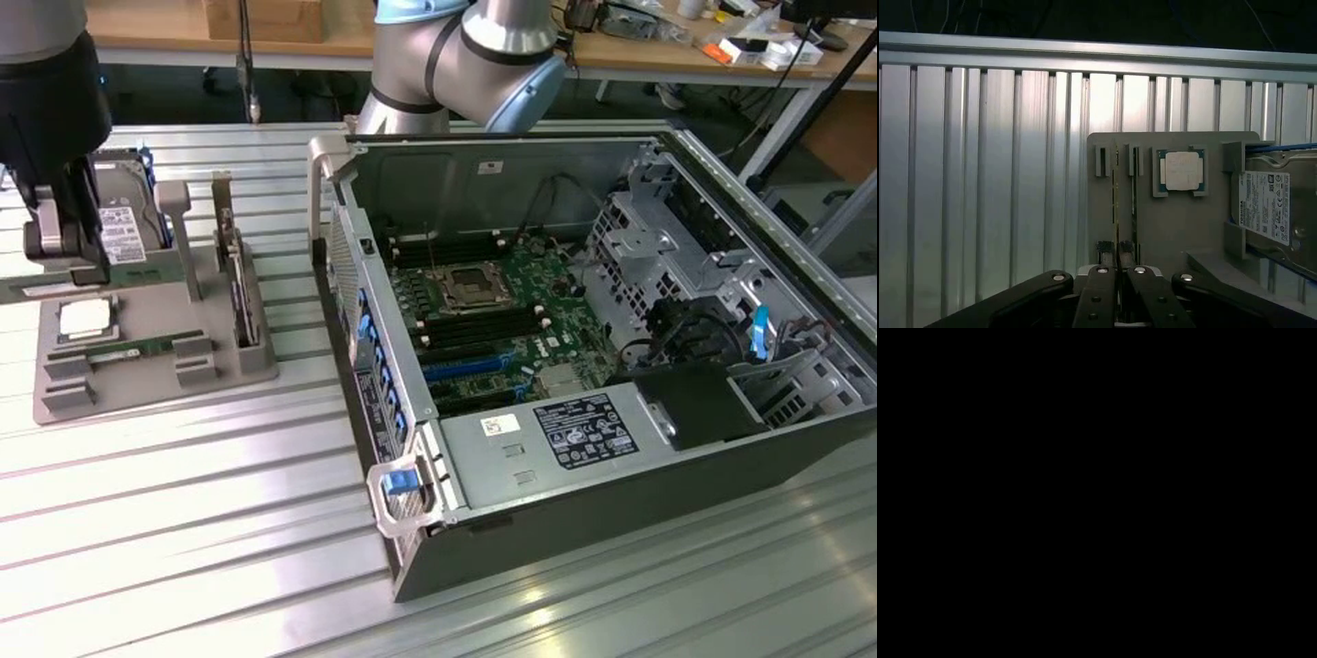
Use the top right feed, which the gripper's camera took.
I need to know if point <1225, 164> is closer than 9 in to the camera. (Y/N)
N
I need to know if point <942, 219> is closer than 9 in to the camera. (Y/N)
N
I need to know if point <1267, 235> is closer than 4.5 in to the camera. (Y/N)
N
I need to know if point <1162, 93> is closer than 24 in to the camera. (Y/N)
Y
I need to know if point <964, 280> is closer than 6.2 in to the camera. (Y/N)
N
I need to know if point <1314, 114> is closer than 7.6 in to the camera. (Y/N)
N
